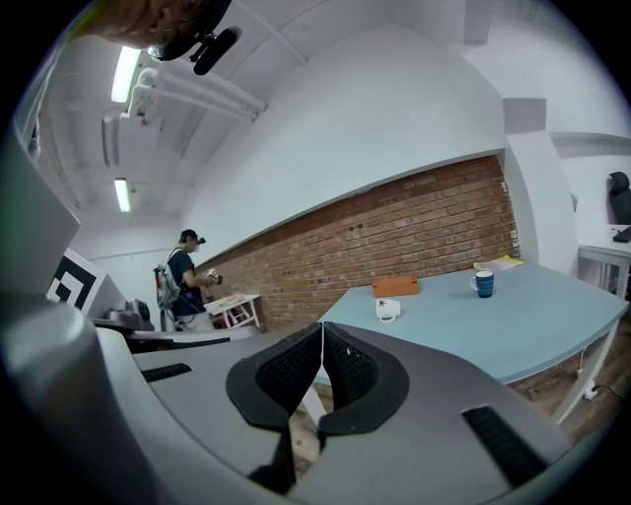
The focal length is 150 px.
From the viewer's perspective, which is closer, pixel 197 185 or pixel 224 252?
pixel 224 252

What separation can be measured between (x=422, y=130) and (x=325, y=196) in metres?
0.747

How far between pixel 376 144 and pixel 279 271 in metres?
1.380

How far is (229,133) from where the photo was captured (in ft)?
5.401

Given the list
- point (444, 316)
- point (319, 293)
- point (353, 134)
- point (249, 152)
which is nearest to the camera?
point (444, 316)

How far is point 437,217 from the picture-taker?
0.776 metres

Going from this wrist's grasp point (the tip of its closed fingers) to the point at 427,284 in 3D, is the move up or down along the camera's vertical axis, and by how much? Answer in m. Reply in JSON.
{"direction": "down", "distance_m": 0.136}

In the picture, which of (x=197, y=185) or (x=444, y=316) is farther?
(x=197, y=185)

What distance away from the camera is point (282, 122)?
3.713 ft

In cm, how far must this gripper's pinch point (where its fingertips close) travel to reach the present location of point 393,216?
98.4

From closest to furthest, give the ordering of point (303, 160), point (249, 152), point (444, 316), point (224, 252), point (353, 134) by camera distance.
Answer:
point (444, 316), point (353, 134), point (303, 160), point (249, 152), point (224, 252)

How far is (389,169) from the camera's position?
2.518 feet

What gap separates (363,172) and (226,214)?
1.783 m

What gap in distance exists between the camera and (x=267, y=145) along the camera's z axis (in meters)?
1.251

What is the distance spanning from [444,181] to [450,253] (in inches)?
17.73

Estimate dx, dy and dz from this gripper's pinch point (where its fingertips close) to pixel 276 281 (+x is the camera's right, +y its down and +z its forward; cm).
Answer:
(-47.4, 27.4, 144.4)

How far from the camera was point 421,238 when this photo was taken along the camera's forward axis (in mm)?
842

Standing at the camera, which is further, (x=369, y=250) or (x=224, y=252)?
(x=224, y=252)

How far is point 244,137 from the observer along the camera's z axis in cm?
145.4

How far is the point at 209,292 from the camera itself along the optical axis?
9.260 feet

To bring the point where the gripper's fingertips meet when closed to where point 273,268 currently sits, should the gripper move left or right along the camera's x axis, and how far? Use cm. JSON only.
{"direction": "left", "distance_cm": 50.5}

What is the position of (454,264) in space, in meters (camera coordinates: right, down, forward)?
(0.828, 0.085, 0.748)

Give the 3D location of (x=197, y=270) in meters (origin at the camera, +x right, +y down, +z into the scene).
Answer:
(-3.145, 0.496, 3.144)

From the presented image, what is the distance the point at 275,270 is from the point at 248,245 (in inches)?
21.51

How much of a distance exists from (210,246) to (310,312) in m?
2.052

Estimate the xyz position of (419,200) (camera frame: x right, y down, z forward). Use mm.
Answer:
(621, -320, 818)

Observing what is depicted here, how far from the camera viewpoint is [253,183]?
4.596 feet
